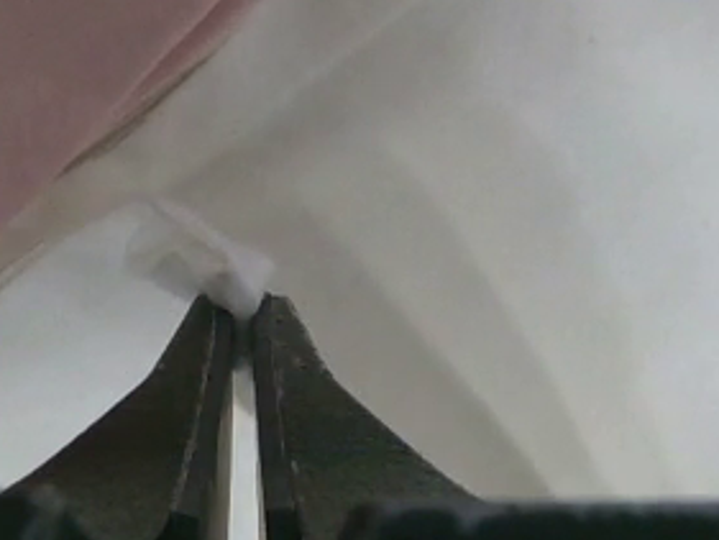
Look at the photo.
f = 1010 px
Query: the point at (689, 116) further than 11 centimetres from cam
(yes/no)
Result: yes
Query: What's the distance to the point at (180, 131) from the camera position, in cm? Just the number.
Result: 19.2
Query: For this image, is the point at (692, 126) less than 12 centimetres away from the camera? (yes/no)
Result: no
Query: From the camera, how far is the point at (515, 372), in cm? Just the number.
Result: 22.0
Query: More than 50 centimetres between the camera and the point at (489, 305)? (yes/no)
Result: no
Query: Compute the depth of the point at (617, 8) in camera coordinates. Give it in cm. Just the number.
Result: 19.6
